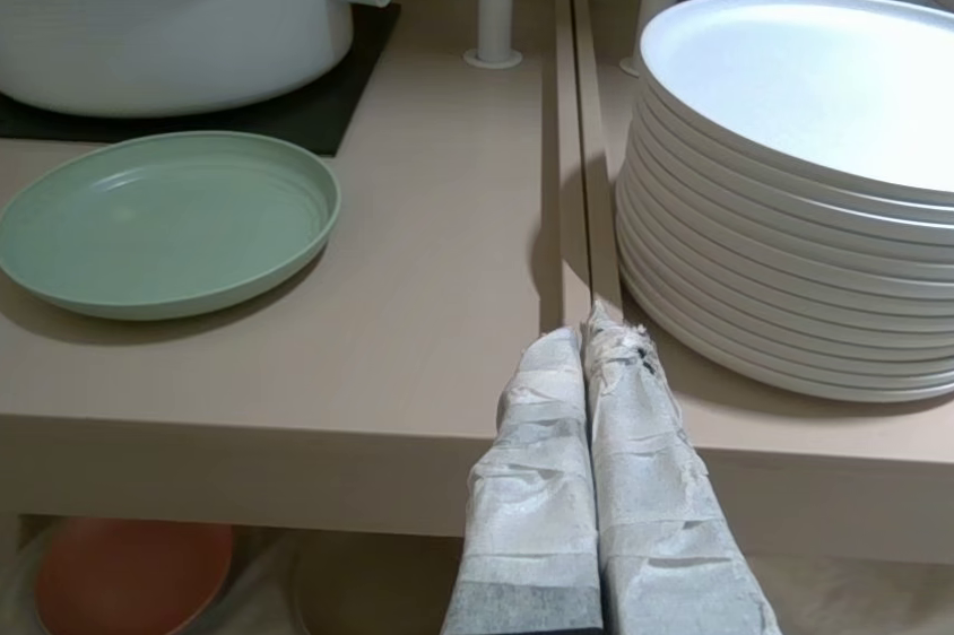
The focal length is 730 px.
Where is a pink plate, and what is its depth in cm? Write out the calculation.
Position in the image: (132, 582)
Opposite edges: (34, 583), (225, 590)
Size in pixels = sqrt((225 - 34)^2 + (590 - 583)^2) = 191 px
Actual size: about 18.0 cm
Distance = focal length * actual size / size in pixels = 730 * 18.0 / 191 = 68.8 cm
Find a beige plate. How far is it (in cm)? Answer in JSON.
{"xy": [373, 612], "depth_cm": 70.2}
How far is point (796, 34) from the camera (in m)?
0.391
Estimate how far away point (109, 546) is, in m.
0.728
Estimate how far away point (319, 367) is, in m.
0.350
